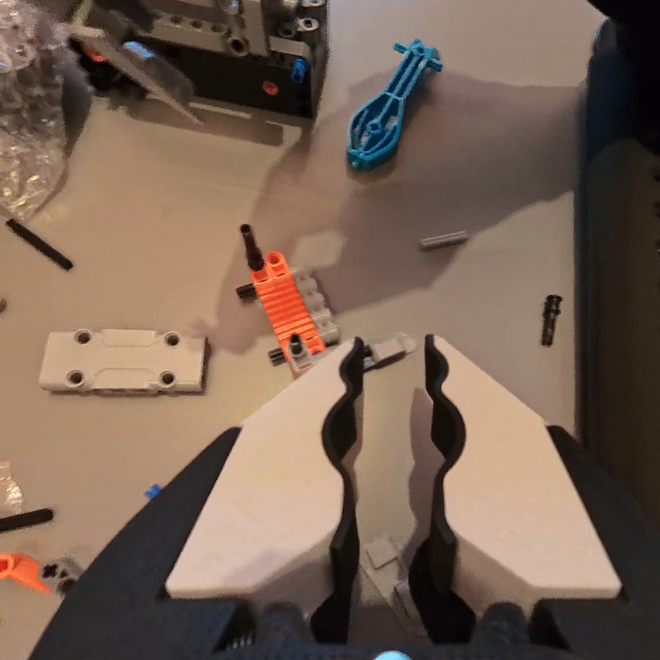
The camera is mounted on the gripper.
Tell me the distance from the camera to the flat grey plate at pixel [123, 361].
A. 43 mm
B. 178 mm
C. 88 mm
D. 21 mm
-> B
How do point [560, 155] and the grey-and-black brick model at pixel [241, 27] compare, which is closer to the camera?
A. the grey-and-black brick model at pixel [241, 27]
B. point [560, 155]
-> A
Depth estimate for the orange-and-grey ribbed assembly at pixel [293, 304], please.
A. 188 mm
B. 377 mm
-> A
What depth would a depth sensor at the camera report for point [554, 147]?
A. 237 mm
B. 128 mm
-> A
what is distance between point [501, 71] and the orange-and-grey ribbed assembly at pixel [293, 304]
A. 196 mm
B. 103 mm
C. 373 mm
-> A
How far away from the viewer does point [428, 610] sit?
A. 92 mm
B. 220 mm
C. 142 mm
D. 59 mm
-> C
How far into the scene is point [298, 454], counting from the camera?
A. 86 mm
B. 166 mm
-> A
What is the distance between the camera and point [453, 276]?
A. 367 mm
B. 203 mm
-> B
